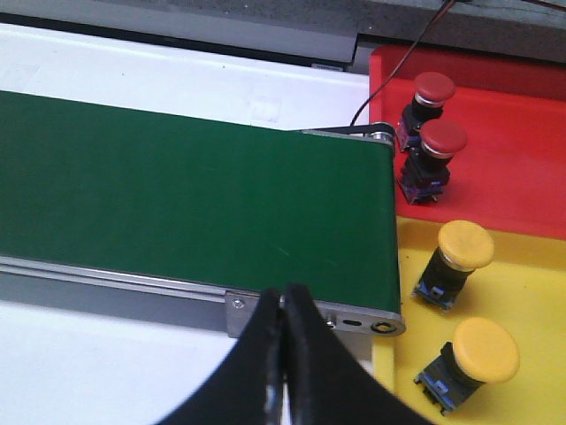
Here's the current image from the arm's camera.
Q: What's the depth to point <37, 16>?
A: Approximately 54.9 centimeters.
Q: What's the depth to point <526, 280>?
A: Approximately 36.7 centimeters.
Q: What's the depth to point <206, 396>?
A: Approximately 6.7 centimeters.
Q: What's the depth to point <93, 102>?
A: Approximately 47.6 centimeters.
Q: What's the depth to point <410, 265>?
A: Approximately 37.2 centimeters.
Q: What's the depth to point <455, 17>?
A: Approximately 45.6 centimeters.
